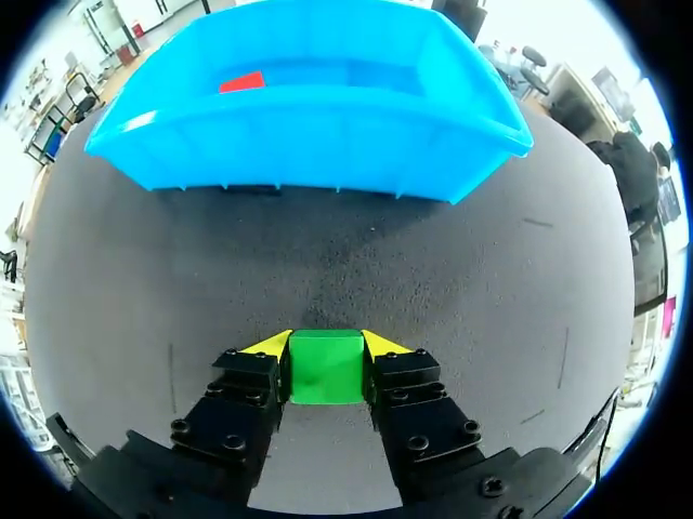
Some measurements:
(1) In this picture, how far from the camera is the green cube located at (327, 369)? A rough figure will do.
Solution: 0.08 m
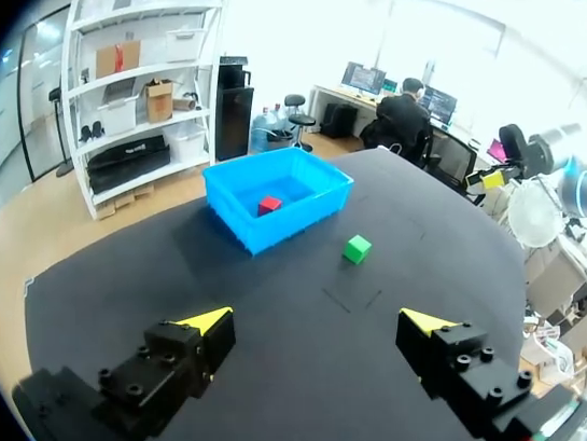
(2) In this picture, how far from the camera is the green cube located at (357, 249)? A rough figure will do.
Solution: 0.34 m
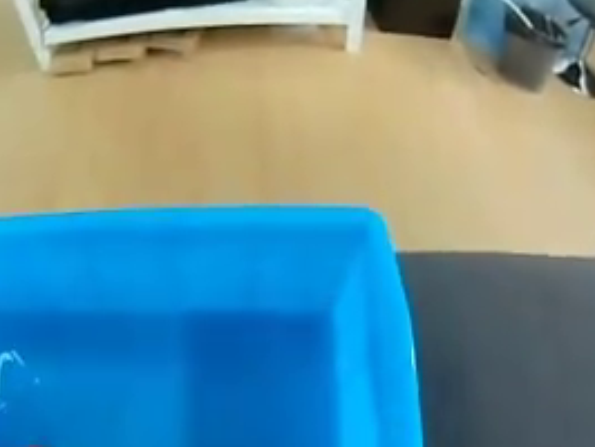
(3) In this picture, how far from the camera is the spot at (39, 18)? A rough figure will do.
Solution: 1.37 m
